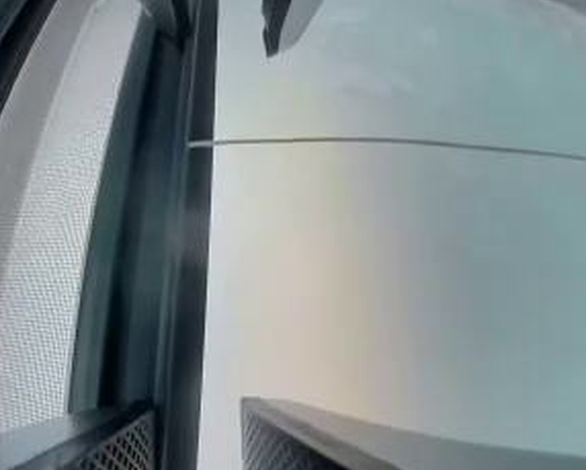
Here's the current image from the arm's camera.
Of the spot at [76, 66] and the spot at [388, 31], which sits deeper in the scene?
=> spot at [388, 31]
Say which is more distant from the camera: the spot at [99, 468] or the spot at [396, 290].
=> spot at [396, 290]
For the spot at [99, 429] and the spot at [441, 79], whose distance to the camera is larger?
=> spot at [441, 79]
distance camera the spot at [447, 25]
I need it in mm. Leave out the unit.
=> 303
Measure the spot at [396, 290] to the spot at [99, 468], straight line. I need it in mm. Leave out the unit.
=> 176
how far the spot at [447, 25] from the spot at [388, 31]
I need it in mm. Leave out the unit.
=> 79
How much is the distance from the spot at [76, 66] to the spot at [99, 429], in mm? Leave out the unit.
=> 308
